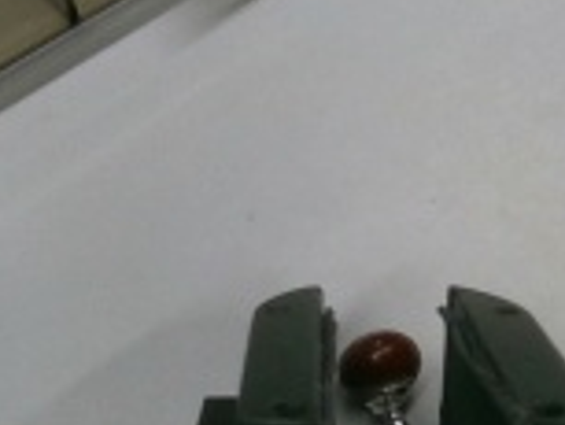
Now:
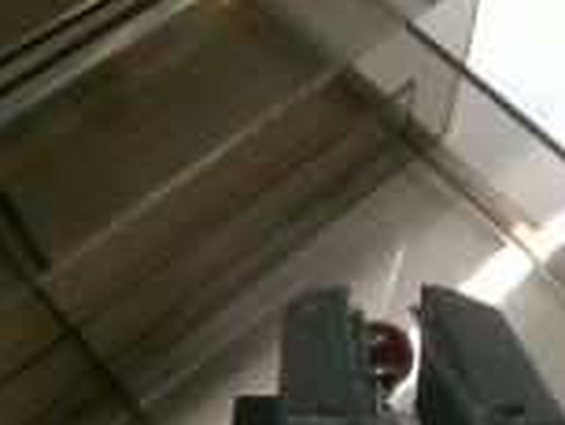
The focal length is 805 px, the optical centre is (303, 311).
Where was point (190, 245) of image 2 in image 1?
out of view
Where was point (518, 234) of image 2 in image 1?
out of view
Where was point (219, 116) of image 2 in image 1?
out of view
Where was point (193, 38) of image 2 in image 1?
out of view
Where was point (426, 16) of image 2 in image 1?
out of view
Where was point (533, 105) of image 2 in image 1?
out of view
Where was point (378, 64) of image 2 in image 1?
out of view
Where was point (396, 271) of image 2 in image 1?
out of view
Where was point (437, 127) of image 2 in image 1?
out of view
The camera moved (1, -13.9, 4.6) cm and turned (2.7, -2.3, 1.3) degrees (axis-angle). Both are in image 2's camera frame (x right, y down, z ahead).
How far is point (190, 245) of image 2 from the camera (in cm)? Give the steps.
In image 1: out of view, so can't triangulate
Depth ≈ 12.8 cm
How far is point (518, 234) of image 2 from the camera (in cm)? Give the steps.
In image 1: out of view, so can't triangulate
Depth ≈ 14.6 cm
